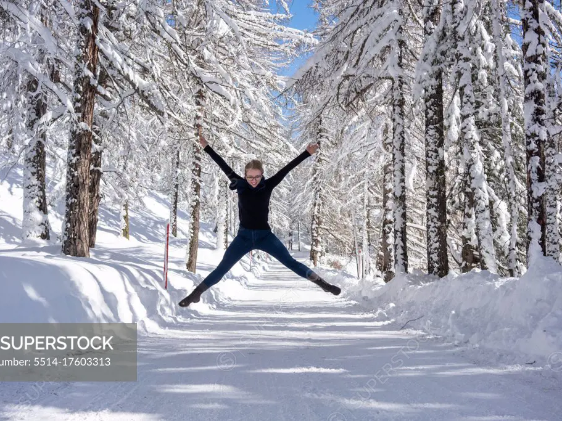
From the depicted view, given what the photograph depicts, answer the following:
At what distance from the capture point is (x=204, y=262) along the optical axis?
2066 cm

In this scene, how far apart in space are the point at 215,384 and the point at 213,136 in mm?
9525

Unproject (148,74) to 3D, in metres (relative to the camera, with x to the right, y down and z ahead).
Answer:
(-3.26, -3.34, 9.51)

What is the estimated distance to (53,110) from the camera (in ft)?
26.7

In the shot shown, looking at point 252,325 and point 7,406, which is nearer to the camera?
point 7,406

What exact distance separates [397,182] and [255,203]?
7.53 meters

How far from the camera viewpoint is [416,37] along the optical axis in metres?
12.7

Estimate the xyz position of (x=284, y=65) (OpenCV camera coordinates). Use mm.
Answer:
(139, -5727, 15431)

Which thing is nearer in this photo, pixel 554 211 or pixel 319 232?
pixel 554 211

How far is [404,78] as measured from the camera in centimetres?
1057

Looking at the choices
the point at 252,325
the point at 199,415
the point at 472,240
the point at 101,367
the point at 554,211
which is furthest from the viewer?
the point at 472,240

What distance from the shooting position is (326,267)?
2614 centimetres

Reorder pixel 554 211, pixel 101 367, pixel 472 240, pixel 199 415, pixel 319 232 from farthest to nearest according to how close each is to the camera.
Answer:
pixel 319 232 > pixel 472 240 > pixel 554 211 > pixel 101 367 > pixel 199 415

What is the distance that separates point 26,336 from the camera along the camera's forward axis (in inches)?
159

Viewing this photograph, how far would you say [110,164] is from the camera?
2006cm

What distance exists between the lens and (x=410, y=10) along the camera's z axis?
10.6 m

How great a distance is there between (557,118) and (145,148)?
11884 mm

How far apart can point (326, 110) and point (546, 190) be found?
761 centimetres

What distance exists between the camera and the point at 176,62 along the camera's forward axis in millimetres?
9436

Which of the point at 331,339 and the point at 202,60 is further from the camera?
the point at 202,60

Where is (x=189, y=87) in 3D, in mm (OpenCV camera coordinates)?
(-2401, -3237, 10189)

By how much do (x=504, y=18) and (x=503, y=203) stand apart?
5.55m

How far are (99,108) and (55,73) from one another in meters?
1.81
